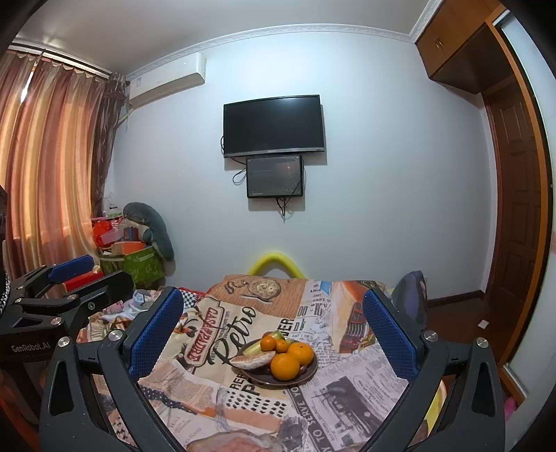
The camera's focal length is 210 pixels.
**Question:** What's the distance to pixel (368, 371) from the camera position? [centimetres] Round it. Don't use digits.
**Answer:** thirty-nine centimetres

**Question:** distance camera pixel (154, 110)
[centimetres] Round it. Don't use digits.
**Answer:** one hundred sixty centimetres

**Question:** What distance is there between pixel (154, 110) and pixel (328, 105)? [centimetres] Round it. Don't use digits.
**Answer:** one hundred fifty-seven centimetres

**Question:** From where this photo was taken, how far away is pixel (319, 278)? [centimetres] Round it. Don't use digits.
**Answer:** one hundred fifty-eight centimetres

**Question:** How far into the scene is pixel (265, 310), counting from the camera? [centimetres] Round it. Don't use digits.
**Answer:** seventy-one centimetres

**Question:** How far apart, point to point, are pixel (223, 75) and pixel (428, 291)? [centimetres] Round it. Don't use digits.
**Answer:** two hundred fifty-six centimetres

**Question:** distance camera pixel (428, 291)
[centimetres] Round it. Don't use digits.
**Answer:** one hundred forty-four centimetres

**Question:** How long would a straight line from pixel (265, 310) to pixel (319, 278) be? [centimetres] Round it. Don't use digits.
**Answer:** ninety-six centimetres

